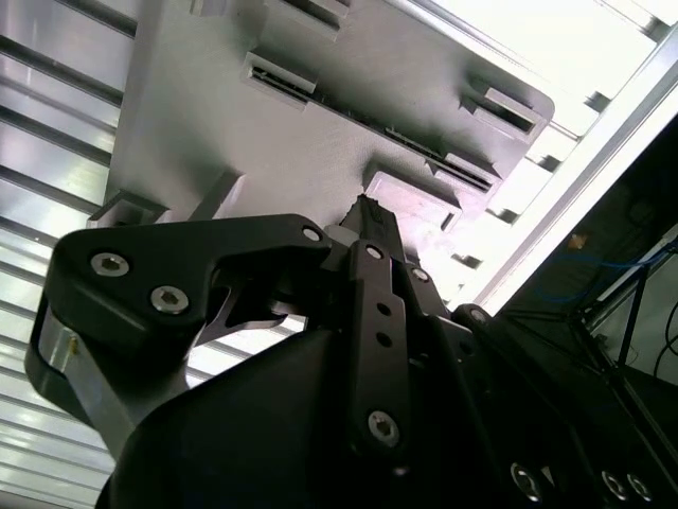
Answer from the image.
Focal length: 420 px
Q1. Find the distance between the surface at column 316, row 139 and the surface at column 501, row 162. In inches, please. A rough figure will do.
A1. Around 4 in

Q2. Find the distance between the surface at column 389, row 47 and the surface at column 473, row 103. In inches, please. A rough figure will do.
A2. Around 2 in

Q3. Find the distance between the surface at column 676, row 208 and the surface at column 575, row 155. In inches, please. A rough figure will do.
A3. Around 43 in

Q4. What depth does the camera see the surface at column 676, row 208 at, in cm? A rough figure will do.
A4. Around 106 cm

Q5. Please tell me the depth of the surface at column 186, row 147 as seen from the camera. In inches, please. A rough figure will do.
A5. Around 10 in

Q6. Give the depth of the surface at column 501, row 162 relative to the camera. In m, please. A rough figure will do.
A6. Around 0.24 m

